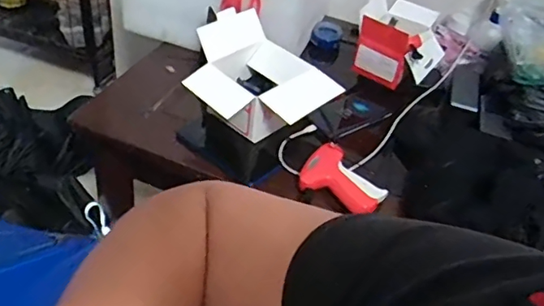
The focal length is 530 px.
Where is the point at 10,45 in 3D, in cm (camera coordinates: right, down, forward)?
(-89.6, -37.1, 182.3)

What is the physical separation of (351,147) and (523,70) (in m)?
0.356

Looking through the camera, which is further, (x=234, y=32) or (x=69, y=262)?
(x=234, y=32)

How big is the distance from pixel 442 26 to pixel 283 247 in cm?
86.3

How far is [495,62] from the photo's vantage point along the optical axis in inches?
37.75

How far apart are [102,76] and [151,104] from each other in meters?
0.762

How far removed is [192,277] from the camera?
1.027ft

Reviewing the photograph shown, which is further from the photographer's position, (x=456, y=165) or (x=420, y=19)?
(x=420, y=19)

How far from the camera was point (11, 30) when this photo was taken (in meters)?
1.621

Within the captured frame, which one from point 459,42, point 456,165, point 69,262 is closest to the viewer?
point 69,262

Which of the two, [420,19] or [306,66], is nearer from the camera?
[306,66]

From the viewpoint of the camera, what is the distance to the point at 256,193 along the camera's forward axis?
0.368 m

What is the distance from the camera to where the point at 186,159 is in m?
0.806

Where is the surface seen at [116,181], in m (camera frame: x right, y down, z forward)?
(-0.269, 0.049, 0.928)

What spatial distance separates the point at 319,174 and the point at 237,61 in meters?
0.275

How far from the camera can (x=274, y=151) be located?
2.683 ft

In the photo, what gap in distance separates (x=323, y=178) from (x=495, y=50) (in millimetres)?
472

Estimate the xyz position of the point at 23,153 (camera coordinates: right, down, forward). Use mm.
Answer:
(-596, 1, 1288)

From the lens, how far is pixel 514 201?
2.456ft

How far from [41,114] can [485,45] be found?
1.197 meters

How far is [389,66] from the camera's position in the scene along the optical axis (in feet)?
3.085

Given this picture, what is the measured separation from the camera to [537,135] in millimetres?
833

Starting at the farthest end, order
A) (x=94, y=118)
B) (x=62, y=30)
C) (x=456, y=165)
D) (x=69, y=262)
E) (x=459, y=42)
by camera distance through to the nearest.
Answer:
(x=62, y=30), (x=459, y=42), (x=94, y=118), (x=456, y=165), (x=69, y=262)
